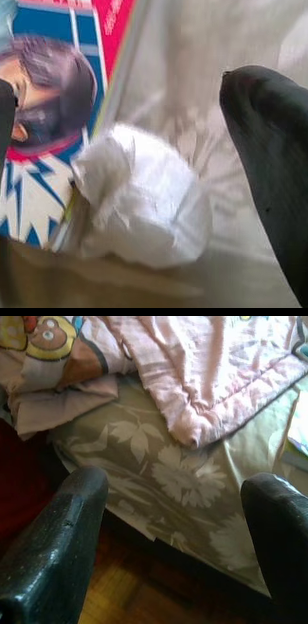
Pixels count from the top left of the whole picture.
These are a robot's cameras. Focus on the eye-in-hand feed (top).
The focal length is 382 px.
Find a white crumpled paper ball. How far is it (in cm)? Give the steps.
Location: (144, 197)
Edge pixels: (75, 186), (209, 207)
Size in pixels = √((209 - 75)² + (207 - 186)²) = 136 px
Real size ≈ 4.6 cm
Depth = focal length × real size / size in pixels = 382 × 4.6 / 136 = 12.9 cm
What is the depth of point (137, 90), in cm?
15.4
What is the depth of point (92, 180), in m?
0.133
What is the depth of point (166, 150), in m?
0.127
